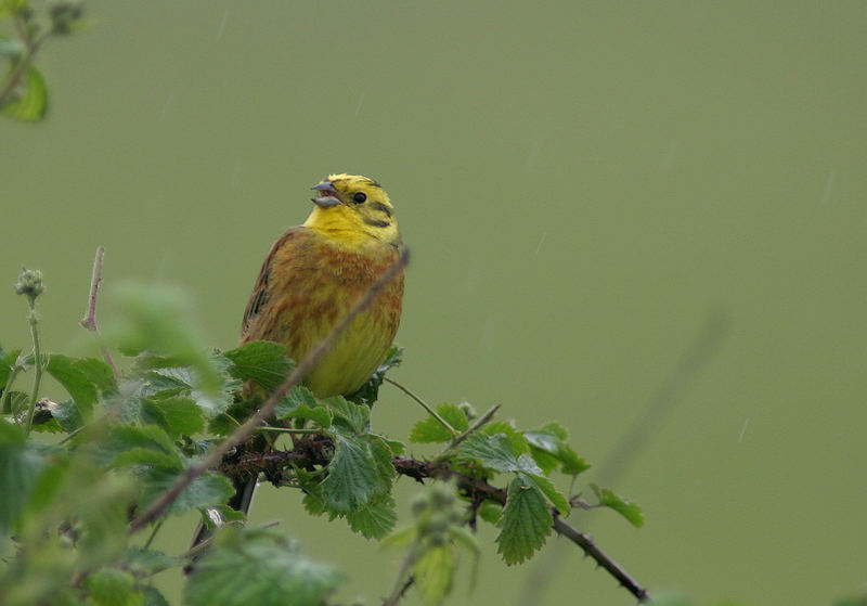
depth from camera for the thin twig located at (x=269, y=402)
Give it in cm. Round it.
49

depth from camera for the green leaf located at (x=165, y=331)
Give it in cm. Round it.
46

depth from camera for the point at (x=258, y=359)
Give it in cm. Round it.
72

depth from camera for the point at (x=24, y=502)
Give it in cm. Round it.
50

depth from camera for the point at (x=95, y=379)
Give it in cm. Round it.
63

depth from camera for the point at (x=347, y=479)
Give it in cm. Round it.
69

